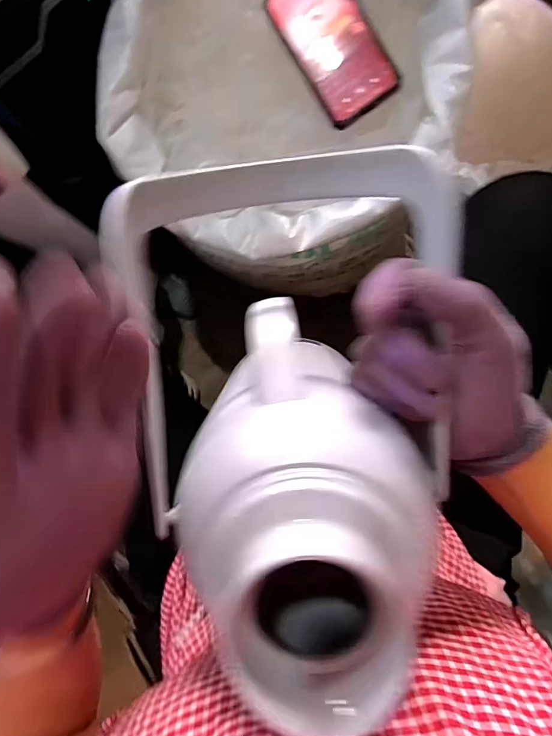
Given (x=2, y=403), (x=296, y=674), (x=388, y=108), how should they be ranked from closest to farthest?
(x=2, y=403) → (x=296, y=674) → (x=388, y=108)

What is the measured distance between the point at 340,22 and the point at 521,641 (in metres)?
0.56

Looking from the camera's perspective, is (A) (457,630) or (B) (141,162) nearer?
(A) (457,630)

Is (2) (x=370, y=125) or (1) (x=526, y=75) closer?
(2) (x=370, y=125)

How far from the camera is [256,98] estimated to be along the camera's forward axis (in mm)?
488

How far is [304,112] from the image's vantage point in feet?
1.60

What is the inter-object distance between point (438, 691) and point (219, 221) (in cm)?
44.8

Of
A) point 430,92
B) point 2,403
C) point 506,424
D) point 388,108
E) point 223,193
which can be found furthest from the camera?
point 388,108

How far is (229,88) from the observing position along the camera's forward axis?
1.584ft

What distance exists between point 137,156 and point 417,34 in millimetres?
320

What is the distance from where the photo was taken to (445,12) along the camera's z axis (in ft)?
1.39

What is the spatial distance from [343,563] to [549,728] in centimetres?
12.6

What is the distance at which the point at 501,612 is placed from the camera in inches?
10.72

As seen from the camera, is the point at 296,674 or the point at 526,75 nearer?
the point at 296,674

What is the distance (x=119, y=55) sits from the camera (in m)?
0.43

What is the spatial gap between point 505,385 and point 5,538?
234mm

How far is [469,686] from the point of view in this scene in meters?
0.21

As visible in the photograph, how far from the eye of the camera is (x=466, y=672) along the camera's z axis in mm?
213

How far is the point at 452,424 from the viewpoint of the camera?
24.5 cm

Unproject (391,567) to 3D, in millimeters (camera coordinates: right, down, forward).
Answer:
(48, 84, 183)

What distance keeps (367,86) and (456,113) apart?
10.0 cm

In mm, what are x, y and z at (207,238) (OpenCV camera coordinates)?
(-80, -149, 484)

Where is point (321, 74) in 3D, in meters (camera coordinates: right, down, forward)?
(0.048, -0.319, 0.465)
